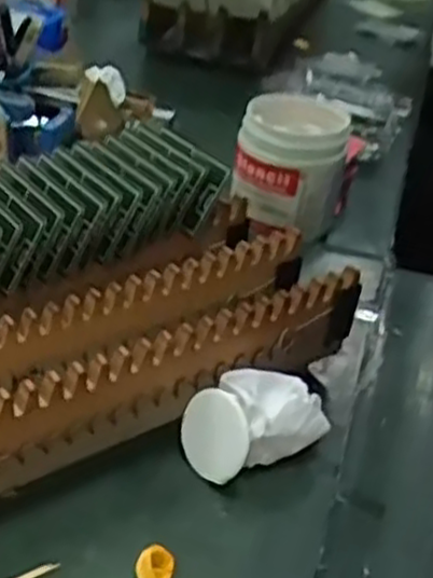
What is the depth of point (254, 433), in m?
0.45
